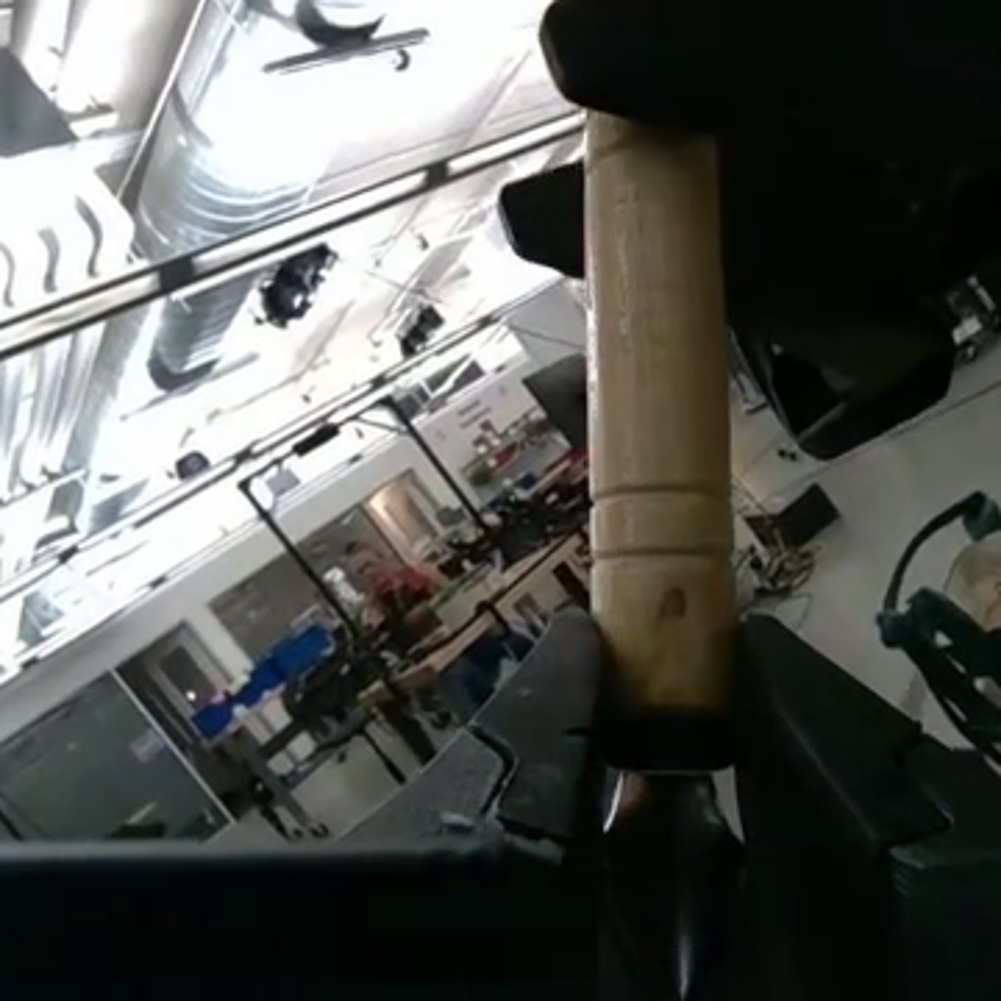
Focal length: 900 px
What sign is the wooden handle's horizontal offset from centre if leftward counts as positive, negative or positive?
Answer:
negative
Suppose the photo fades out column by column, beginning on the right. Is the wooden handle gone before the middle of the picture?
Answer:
yes
